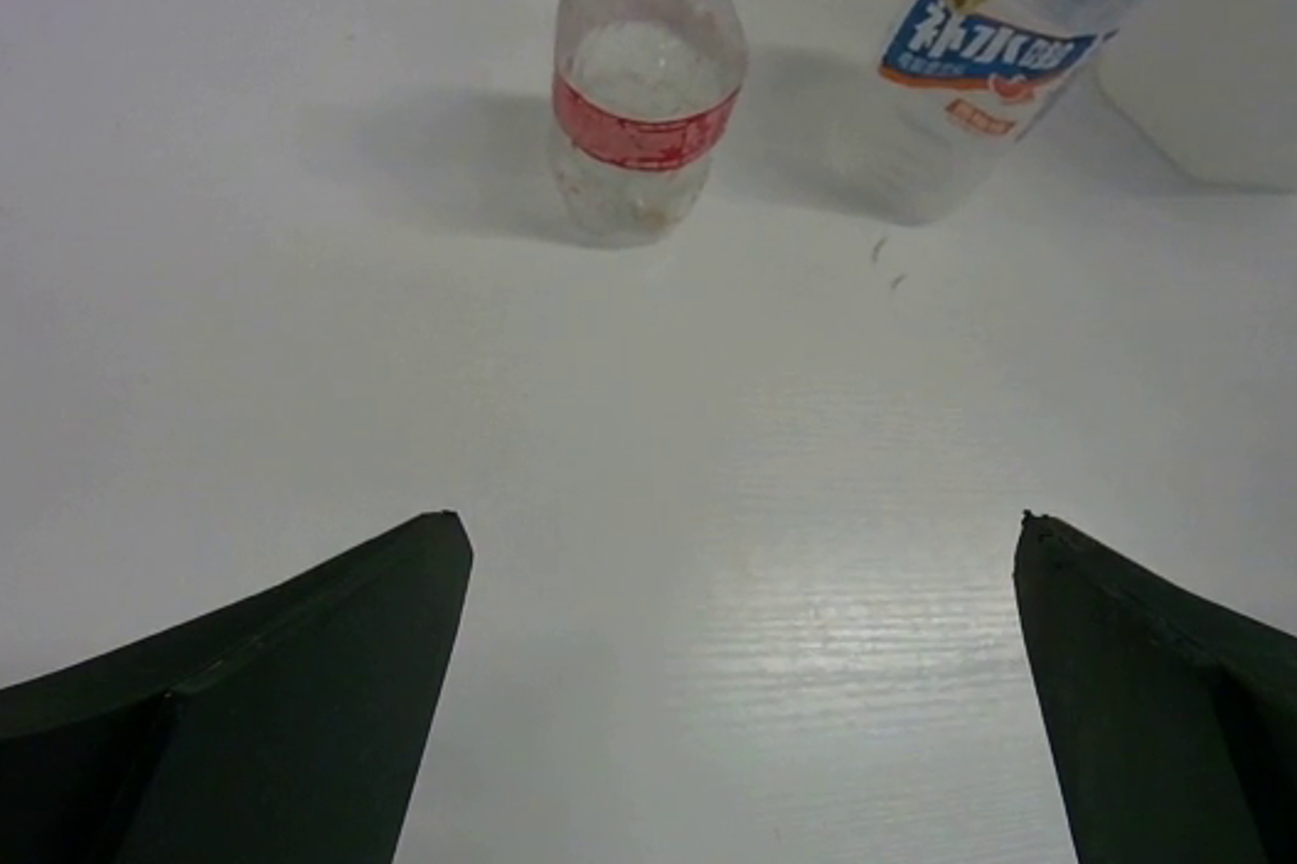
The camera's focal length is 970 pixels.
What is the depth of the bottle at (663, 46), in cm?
29.8
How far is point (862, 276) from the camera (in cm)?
41.0
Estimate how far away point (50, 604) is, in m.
0.309
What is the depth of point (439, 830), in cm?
31.8
